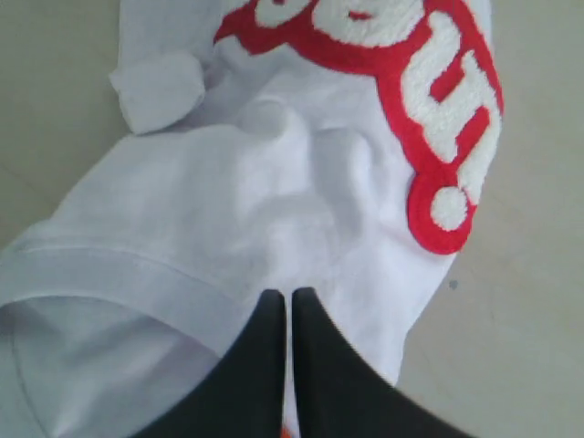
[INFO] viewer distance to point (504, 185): 25 cm
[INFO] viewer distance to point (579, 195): 25 cm
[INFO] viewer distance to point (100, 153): 24 cm
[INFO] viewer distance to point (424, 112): 18 cm
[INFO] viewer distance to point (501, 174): 25 cm
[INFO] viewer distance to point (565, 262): 24 cm
